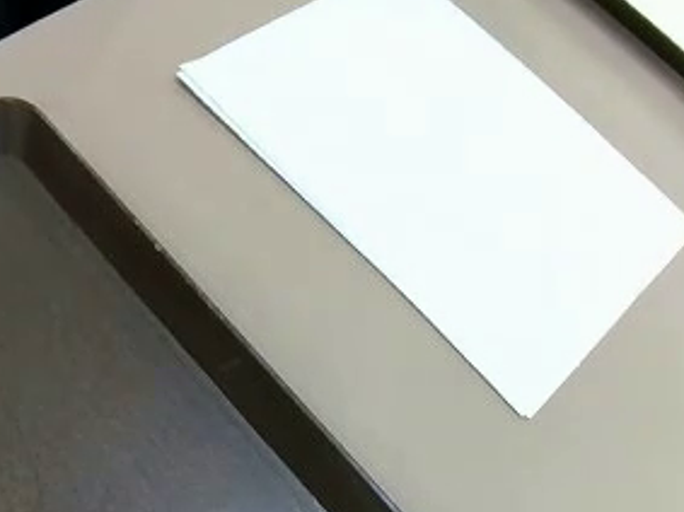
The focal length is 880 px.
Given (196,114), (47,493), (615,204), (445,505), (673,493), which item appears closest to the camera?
(47,493)

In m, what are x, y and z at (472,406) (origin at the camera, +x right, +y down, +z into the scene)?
(0.072, 0.081, 0.467)

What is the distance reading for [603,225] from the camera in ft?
1.828

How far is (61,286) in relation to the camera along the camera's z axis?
43.8cm

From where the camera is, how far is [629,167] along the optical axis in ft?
1.940

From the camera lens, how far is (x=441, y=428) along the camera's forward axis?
0.456m

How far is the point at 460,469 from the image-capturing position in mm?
447

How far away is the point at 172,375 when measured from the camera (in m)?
0.428

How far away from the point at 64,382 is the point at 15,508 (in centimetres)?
6.8

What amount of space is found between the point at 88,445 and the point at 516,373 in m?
0.237

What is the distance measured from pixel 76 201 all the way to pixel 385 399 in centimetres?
19.7

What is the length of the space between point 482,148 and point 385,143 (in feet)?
0.220

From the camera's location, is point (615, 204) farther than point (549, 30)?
No

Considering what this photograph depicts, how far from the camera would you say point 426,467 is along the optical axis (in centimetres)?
44.2

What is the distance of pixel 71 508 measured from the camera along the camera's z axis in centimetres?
38.3

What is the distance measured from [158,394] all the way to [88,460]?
49mm

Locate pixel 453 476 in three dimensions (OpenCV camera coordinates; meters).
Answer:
(0.059, 0.114, 0.444)

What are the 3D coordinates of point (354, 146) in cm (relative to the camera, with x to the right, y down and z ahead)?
(0.8, -6.8, 53.8)

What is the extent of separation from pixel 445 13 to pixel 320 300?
0.266m

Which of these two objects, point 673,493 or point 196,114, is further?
point 196,114

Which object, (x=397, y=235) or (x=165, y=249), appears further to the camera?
(x=397, y=235)

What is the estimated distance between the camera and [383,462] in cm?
43.8

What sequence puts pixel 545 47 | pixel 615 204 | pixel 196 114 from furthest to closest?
pixel 545 47 > pixel 615 204 > pixel 196 114
